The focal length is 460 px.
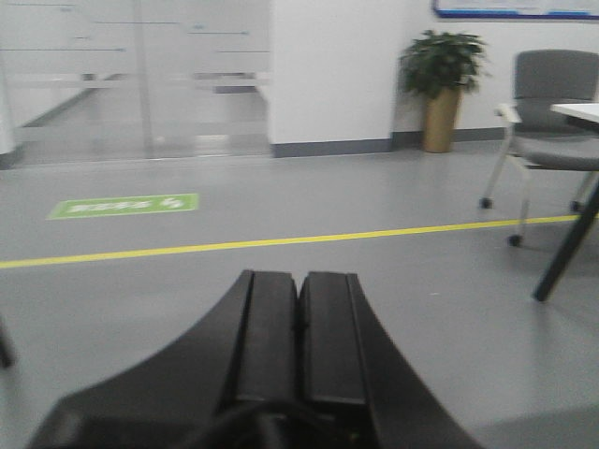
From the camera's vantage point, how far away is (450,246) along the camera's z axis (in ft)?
7.390

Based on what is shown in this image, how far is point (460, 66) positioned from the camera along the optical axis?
3.663 meters

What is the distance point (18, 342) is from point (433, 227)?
192.3cm

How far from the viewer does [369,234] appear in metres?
2.362

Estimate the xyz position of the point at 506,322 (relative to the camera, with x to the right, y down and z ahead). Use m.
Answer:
(0.779, 0.426, 1.665)

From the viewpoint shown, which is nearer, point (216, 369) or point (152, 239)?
point (216, 369)

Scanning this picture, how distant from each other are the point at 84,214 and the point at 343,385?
8.952ft

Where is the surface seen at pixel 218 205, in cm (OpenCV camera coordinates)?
(-40.8, 1.4, 271.0)

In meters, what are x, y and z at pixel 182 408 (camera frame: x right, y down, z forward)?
(-0.016, 0.031, 0.070)

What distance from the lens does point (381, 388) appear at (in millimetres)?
83

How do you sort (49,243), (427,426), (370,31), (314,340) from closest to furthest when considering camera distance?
(427,426) → (314,340) → (49,243) → (370,31)

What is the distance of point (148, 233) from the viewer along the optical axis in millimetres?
2310

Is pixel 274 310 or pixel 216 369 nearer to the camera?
pixel 216 369

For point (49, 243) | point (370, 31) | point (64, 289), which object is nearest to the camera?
point (64, 289)

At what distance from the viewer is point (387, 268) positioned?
202.5cm

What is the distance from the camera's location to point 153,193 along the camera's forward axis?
9.580 feet

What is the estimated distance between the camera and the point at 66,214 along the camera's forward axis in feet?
8.495

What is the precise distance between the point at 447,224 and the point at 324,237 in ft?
2.279

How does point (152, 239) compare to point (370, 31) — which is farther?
point (370, 31)

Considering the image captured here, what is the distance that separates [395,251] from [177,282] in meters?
1.017

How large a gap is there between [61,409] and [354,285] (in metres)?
0.069

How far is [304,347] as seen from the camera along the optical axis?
9.5 cm

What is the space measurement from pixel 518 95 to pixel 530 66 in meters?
0.161
